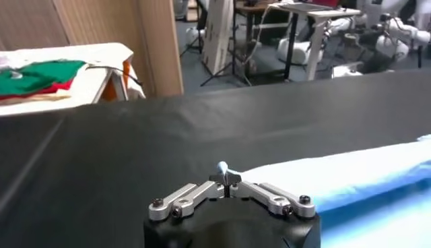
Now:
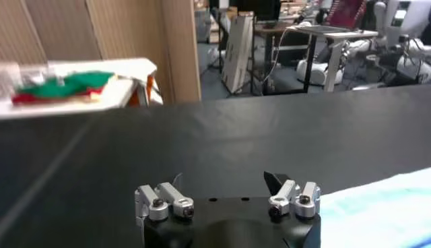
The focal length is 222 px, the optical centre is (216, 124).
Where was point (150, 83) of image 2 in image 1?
[126, 70]
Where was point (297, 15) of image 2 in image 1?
out of view
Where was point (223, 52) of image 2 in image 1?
[202, 31]
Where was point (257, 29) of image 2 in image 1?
[238, 6]
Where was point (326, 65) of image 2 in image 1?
[307, 44]
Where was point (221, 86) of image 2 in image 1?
[201, 68]
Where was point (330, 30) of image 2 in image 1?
[313, 8]
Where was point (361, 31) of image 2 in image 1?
[344, 9]
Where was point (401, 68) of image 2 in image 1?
[380, 47]
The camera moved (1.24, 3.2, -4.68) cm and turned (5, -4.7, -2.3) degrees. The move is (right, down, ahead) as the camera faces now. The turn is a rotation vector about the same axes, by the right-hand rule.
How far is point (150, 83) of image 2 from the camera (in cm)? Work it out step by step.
In image 1: (126, 70)
Lens distortion: small
Corrected for the turn = (126, 70) rotated by (-5, 4.7, 2.3) degrees = (150, 88)
Disparity in y = 88 − 83 = 5 px, too small to triangulate
Depth ≈ 112.6 cm
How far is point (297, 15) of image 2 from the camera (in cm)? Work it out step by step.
In image 1: out of view, so can't triangulate
Depth ≈ 311.1 cm
